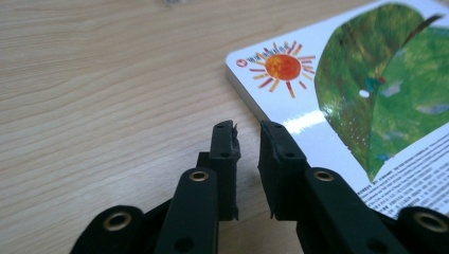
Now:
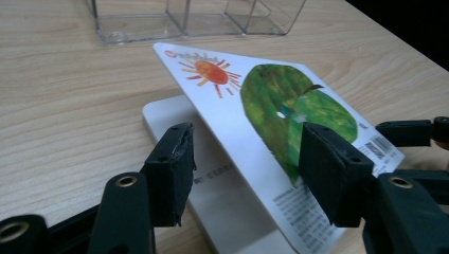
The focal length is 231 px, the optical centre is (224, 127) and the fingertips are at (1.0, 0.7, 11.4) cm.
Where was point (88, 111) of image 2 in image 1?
[162, 72]
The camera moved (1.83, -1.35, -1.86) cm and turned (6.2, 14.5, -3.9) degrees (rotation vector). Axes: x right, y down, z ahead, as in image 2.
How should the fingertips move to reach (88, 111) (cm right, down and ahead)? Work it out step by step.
In image 1: (162, 72)
Lens distortion: small
With the camera's turn undone = (162, 72) rotated by (-6.2, -14.5, 3.9) degrees = (99, 87)
Parallax in y = 87 - 111 = -24 px
Pixels from centre = 87 - 127 = -40 px
Depth = (focal length * move down - pixels from centre * move ahead) / parallax = (231 * (-1.35) - (-40) * (-1.86)) / (-24) = (-311.85 - 74.4) / (-24) = -386.25 / (-24) = 16.1 cm
Right of the camera = (x - centre x) * depth / focal length = (88 - 224) * 16.1 / 231 = -9.5 cm
Down from the camera = (y - centre y) * depth / focal length = (111 - 127) * 16.1 / 231 = -1.1 cm
From the fingertips = (right, down, depth) - fingertips = (-9.5, -1.1, 16.1) - (1.0, 0.7, 11.4) = (-10.5, -1.8, 4.7) cm
If I closed now, would that point be between the fingertips? no
